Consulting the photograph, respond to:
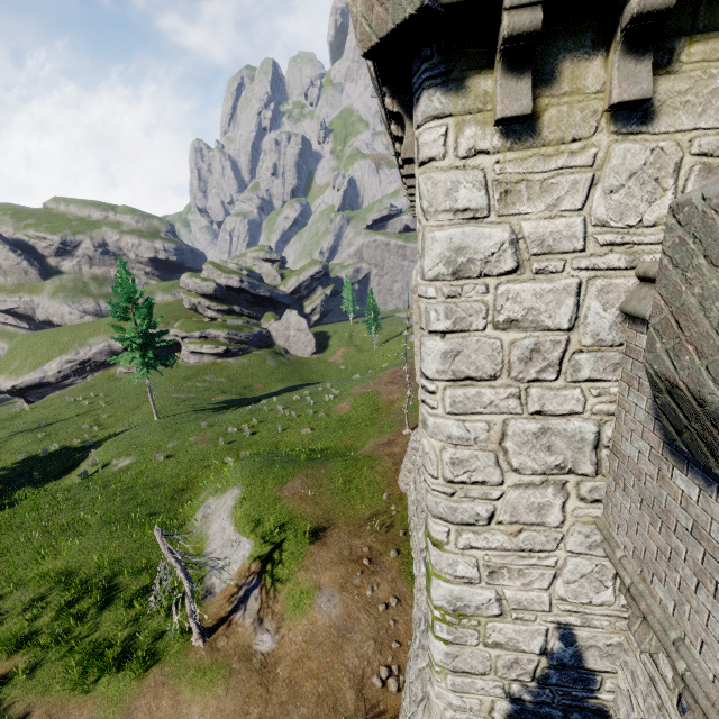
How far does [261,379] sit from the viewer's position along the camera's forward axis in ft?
173

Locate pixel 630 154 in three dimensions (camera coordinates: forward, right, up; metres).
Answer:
(3.48, 2.63, 1.99)

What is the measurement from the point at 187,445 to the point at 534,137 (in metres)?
29.2

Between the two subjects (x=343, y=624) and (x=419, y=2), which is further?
(x=343, y=624)

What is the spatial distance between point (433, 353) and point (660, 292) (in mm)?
2289

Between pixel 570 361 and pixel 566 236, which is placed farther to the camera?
pixel 570 361

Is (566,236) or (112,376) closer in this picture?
(566,236)

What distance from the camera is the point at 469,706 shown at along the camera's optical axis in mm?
5926

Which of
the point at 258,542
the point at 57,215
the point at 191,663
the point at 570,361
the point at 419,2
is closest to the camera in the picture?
the point at 419,2

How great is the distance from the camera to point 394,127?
5.39m

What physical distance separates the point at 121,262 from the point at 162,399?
57.8 ft

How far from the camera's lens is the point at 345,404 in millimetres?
29766

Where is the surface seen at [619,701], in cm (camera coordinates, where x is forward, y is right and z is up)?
(522, 378, -497)

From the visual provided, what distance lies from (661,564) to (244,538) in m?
14.8

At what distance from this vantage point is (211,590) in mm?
13969

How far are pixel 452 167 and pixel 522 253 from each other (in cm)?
118

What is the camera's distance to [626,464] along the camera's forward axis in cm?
398

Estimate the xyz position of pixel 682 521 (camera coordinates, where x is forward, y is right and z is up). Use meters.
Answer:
(3.13, 2.81, -1.41)

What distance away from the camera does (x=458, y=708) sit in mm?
5977

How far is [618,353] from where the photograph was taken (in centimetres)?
401

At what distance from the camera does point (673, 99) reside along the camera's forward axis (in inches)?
130

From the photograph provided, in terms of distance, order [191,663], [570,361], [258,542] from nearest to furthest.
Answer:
[570,361]
[191,663]
[258,542]

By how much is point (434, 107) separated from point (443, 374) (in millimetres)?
2892
